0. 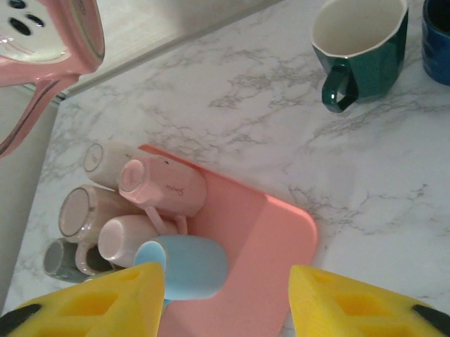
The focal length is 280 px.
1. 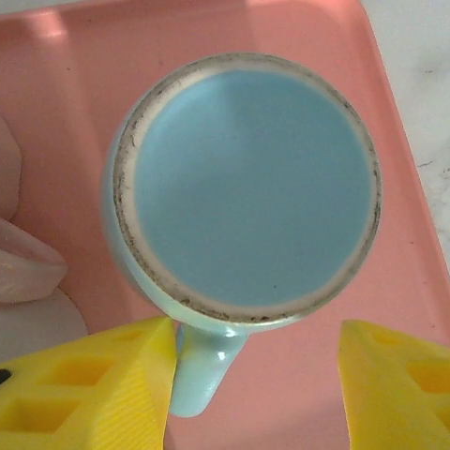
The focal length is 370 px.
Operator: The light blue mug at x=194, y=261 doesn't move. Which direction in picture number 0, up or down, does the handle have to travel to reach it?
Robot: down
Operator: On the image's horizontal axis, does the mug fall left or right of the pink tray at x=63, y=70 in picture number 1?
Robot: right
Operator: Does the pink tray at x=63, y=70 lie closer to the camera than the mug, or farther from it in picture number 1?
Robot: farther
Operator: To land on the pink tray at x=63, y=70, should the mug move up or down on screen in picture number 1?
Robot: up
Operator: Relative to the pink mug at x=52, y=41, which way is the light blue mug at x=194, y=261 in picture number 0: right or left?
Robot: right
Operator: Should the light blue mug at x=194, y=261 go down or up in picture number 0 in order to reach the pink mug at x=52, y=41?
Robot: up
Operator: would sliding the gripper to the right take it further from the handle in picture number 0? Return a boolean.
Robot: false
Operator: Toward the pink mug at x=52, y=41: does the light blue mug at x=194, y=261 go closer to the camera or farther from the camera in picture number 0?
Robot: closer
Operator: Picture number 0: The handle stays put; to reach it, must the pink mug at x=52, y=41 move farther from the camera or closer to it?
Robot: farther
